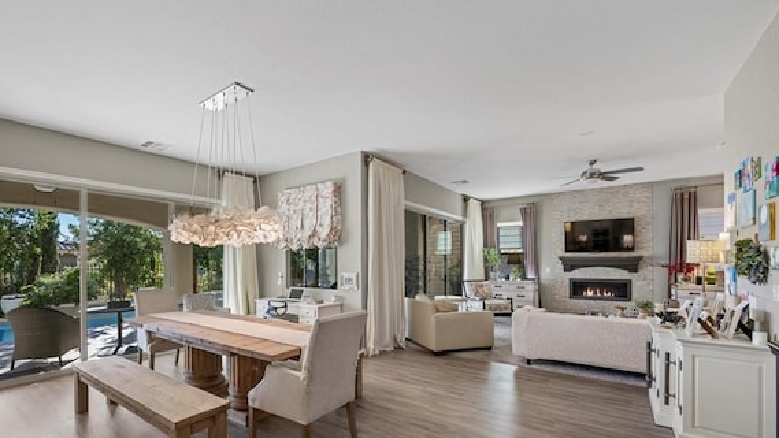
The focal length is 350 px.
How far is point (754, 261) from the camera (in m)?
2.393
